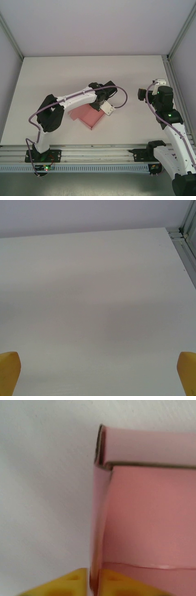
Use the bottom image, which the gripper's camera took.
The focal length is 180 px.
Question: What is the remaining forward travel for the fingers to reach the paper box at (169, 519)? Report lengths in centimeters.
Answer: 4.0

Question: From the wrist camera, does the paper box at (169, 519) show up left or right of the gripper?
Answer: right

